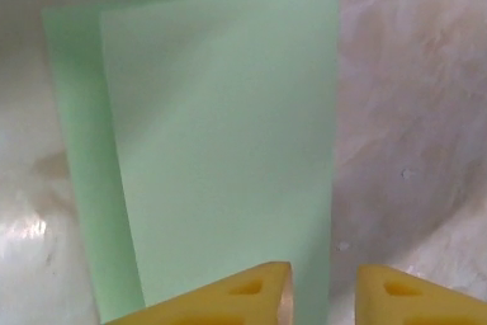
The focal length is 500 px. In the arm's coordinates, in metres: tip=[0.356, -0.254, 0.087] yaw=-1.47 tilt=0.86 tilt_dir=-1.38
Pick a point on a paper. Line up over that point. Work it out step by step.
Paper: pixel (197, 95)
Spot straight below the gripper: (129, 166)
Error right in the picture ≈ 0.024 m
Error up in the picture ≈ 0.015 m
Picture right, in the arm's axes = (cos(yaw), sin(yaw)) = (cos(-1.47), sin(-1.47)) = (0.101, -0.995)
Picture up, in the arm's axes = (-sin(yaw), cos(yaw)) = (0.995, 0.101)
Move = error right × picture right + error up × picture up = 0.024 × (0.101, -0.995) + 0.015 × (0.995, 0.101) = (0.017, -0.022) m
Goal = tip + move = (0.356, -0.254) + (0.017, -0.022) = (0.373, -0.276) m
Length of the move = √(0.017² + (-0.022)²) = 0.028 m
Lined up before moving (within 0.02 m)? 0.028 ≥ 0.02, so no
